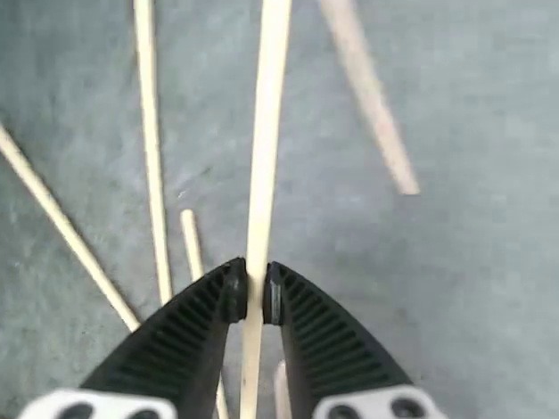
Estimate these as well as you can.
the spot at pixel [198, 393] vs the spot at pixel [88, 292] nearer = The spot at pixel [198, 393].
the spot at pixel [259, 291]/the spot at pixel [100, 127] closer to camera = The spot at pixel [259, 291].
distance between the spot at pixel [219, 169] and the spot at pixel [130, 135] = 4.6 centimetres.
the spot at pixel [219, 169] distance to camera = 20.9 centimetres.
